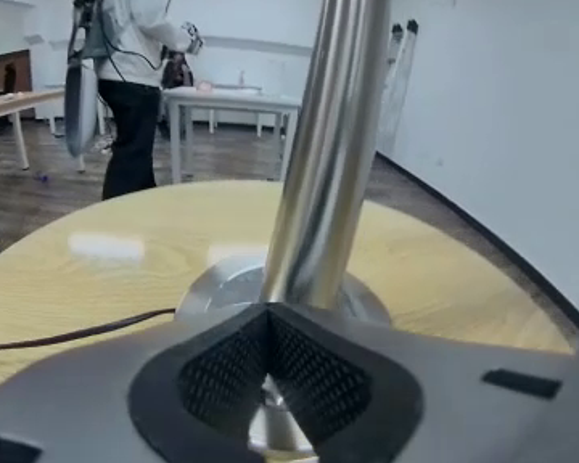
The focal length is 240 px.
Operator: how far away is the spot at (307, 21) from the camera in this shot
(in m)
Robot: Approximately 2.91 metres.
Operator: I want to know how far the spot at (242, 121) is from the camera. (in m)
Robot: Approximately 3.79 metres.
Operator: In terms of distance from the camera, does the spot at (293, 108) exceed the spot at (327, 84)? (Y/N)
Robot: Y.
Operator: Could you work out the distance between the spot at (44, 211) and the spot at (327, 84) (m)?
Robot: Approximately 2.02 metres.
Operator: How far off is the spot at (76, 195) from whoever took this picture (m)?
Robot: Approximately 1.43 metres.
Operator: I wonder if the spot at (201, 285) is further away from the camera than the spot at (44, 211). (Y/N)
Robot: N.
